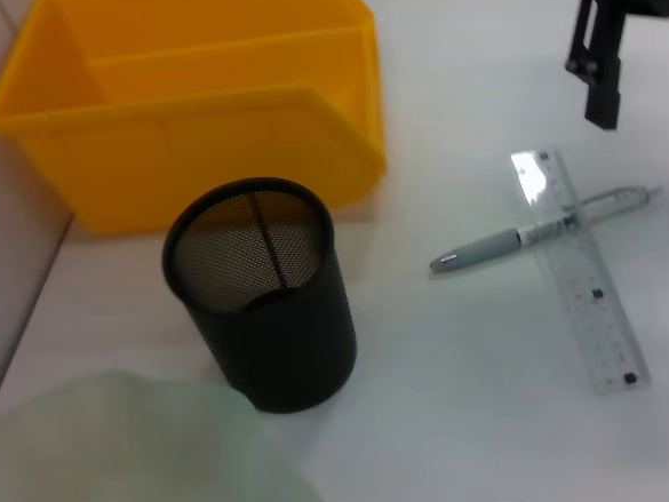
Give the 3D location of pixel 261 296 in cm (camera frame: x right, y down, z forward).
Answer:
(-4.4, 2.8, 42.0)

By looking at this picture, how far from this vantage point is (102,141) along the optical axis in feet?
1.304

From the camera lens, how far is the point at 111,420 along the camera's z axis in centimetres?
34.9

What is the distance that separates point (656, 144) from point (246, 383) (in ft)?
1.001

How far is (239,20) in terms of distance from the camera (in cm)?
47.6

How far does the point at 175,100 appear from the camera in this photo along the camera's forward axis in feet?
1.213

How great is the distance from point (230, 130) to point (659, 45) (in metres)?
0.329

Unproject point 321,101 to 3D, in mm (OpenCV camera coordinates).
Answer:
(-7, -80, 371)

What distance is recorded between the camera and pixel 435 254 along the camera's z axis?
0.432 meters

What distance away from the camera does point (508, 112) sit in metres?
0.496

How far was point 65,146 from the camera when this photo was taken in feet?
1.316

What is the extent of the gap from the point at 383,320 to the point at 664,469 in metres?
0.160

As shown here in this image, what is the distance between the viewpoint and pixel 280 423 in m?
0.378

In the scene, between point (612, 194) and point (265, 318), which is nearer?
point (265, 318)

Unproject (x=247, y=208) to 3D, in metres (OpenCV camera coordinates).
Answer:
(-0.045, -0.022, 0.362)

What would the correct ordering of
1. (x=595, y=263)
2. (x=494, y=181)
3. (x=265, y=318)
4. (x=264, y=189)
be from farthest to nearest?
(x=494, y=181) > (x=595, y=263) > (x=264, y=189) > (x=265, y=318)

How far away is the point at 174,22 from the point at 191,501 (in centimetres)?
31.0

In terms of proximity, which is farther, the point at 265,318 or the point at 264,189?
the point at 264,189

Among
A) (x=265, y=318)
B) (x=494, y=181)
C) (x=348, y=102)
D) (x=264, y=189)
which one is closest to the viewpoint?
(x=265, y=318)

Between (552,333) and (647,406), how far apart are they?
59 millimetres

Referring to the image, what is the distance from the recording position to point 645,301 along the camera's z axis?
0.391m

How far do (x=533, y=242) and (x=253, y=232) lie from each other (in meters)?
0.171

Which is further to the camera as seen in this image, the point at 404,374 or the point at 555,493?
the point at 404,374
